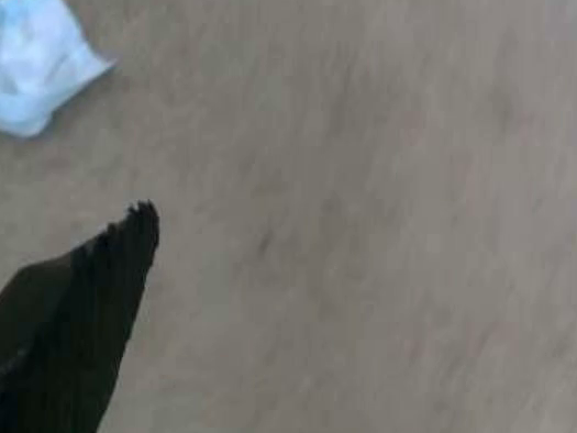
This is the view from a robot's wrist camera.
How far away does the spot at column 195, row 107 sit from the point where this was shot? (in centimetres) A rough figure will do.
Approx. 45cm
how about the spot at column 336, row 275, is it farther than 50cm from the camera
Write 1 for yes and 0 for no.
0
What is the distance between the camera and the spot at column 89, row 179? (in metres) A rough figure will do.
Approx. 0.41m
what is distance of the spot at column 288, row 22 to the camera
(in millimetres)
Approx. 505mm
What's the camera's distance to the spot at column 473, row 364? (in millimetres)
Approx. 411mm
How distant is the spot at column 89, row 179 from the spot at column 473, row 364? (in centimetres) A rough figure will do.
Approx. 31cm
